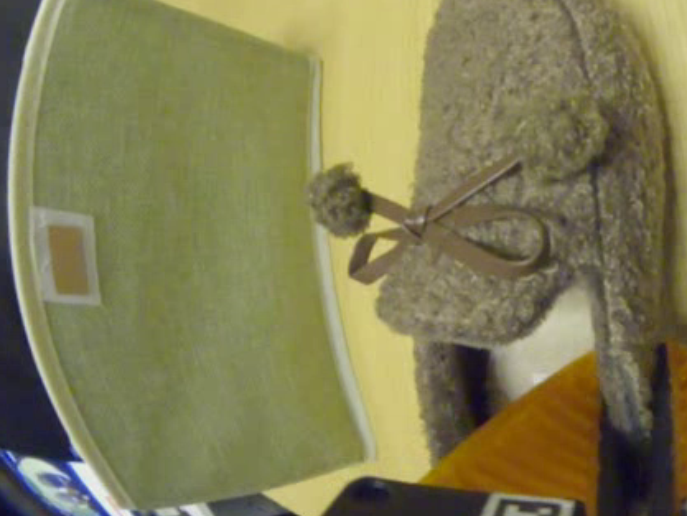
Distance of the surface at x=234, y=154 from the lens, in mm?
about 269 mm

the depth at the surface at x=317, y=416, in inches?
about 11.4 in

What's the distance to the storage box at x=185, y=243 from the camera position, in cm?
about 25.0 cm

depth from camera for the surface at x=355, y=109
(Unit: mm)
about 283 mm

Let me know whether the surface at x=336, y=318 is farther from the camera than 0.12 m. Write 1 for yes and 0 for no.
1

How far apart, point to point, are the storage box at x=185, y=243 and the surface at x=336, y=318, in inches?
about 3.9 in

